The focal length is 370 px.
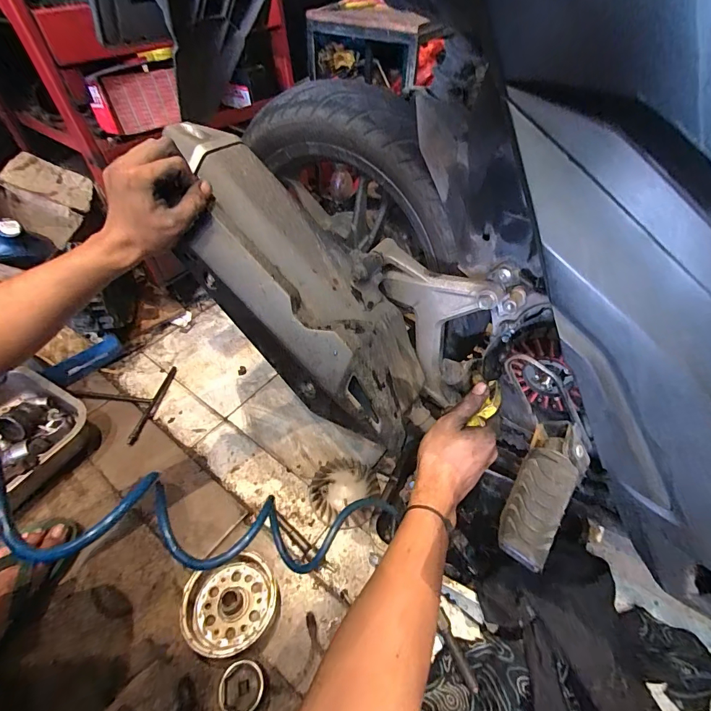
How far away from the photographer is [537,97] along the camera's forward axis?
0.207 meters

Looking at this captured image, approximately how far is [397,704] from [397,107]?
53.6 centimetres

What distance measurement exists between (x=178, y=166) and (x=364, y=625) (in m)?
0.445

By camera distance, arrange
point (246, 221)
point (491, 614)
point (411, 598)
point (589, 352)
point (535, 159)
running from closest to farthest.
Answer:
point (535, 159), point (589, 352), point (411, 598), point (246, 221), point (491, 614)

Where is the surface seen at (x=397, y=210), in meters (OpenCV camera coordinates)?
(0.065, -0.226, 0.583)

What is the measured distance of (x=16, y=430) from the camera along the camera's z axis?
0.666 meters

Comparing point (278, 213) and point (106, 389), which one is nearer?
point (278, 213)

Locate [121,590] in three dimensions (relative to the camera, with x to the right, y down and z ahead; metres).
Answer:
(-0.339, 0.341, 0.542)

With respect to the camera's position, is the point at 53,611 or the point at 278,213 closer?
the point at 278,213

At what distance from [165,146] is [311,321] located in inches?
8.85

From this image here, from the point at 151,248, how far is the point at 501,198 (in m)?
0.356

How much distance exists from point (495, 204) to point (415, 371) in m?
0.215

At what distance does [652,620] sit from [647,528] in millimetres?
392

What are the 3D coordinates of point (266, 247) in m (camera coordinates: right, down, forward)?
(-0.101, -0.122, 0.423)

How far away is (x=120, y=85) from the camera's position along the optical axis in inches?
26.14

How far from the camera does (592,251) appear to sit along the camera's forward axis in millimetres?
223

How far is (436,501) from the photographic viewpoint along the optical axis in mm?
370

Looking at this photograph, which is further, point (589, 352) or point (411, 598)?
point (411, 598)

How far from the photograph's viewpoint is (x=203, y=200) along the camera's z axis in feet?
1.252

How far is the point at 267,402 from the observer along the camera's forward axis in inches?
30.80

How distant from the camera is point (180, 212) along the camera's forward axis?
369mm

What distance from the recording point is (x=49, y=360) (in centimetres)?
78.0

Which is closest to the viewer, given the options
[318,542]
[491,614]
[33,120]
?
[491,614]
